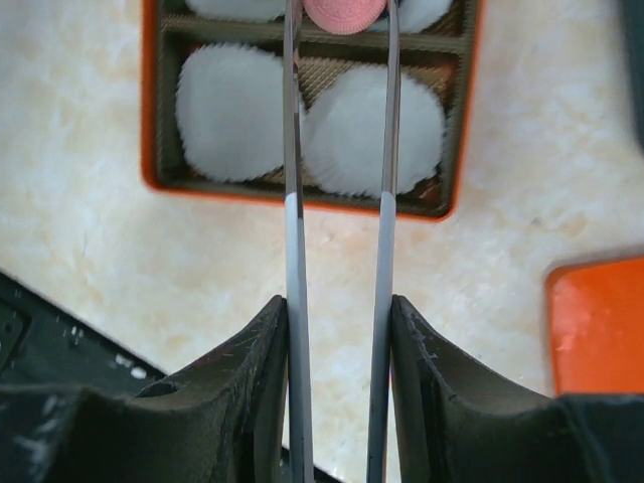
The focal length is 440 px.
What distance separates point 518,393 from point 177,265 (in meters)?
0.319

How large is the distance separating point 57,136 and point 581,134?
389 mm

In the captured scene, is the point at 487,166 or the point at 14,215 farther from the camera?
the point at 14,215

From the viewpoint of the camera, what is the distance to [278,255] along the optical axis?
33.9 centimetres

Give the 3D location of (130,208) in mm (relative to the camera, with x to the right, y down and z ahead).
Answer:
(-149, -26, 351)

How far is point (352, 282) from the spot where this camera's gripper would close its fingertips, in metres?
0.185

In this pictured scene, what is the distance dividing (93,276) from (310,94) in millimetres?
229

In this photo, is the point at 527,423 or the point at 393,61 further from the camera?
the point at 393,61

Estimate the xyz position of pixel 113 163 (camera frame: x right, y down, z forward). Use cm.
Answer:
(-16.0, -6.0, 34.6)

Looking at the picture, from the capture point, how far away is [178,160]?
0.312 m

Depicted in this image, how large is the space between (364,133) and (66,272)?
0.876 ft

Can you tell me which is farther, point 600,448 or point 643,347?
point 643,347

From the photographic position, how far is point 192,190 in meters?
0.283

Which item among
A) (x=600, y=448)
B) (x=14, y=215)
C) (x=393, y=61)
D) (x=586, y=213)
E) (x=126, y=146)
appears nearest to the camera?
(x=600, y=448)

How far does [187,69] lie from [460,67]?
7.13 inches

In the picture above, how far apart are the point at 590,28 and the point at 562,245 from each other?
0.487 ft

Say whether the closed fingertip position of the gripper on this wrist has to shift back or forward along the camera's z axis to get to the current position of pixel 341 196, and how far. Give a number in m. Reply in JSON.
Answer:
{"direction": "forward", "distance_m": 0.142}

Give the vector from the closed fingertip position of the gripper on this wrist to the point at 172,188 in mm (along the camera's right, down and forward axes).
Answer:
(-103, -56, 140)

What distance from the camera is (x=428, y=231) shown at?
318 millimetres

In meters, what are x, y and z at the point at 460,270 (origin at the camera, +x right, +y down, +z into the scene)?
(0.104, 0.021, 0.319)

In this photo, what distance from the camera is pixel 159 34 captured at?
0.277m

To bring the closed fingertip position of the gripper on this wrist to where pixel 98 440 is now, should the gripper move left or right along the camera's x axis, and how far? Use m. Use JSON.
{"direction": "left", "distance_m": 0.027}

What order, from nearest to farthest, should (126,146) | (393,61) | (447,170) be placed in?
(393,61) < (447,170) < (126,146)

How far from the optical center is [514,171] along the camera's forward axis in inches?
11.84

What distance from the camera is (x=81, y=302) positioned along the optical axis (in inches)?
14.63

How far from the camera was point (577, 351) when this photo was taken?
312 mm

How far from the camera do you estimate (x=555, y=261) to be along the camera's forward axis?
30.6cm
